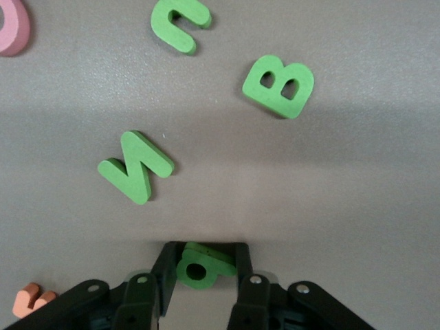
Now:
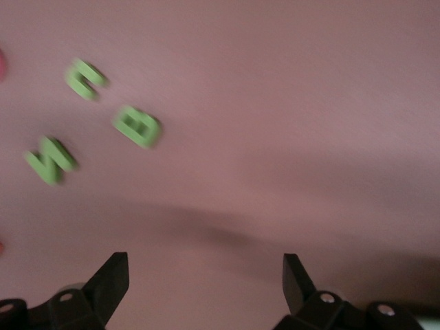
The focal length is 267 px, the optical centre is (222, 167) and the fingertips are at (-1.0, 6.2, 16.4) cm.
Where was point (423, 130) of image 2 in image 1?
out of view
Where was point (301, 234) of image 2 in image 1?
out of view
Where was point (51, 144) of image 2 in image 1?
[136, 141]
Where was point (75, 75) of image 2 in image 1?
[167, 15]
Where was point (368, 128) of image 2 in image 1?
out of view
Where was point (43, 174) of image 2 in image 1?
[127, 189]
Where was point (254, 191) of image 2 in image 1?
out of view
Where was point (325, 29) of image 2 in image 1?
out of view
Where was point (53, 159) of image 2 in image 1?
[143, 162]
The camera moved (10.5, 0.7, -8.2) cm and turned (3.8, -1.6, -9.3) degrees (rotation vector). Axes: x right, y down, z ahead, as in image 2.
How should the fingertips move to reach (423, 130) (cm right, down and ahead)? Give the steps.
In image 1: out of view, so can't triangulate
Depth by eye ≈ 19.9 cm
Right of the camera = (x − centre x) × depth ÷ focal length = (423 − 222) × 19.9 ÷ 267 = 15.0 cm
Down from the camera = (y − centre y) × depth ÷ focal length = (130 − 167) × 19.9 ÷ 267 = -2.8 cm
From the fingertips = (right, down, depth) − fingertips = (15.0, -2.8, 19.9) − (-1.0, 6.2, 16.4) = (16.0, -9.0, 3.5) cm
Between the fingers? no
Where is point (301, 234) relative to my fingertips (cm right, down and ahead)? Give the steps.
In image 1: out of view, so can't triangulate
Depth by eye ≈ 22.0 cm
Right of the camera = (x − centre x) × depth ÷ focal length = (301 − 222) × 22.0 ÷ 267 = 6.5 cm
Down from the camera = (y − centre y) × depth ÷ focal length = (234 − 167) × 22.0 ÷ 267 = 5.5 cm
From the fingertips = (right, down, depth) − fingertips = (6.5, 5.5, 22.0) − (-1.0, 6.2, 16.4) = (7.5, -0.7, 5.6) cm
Between the fingers? no
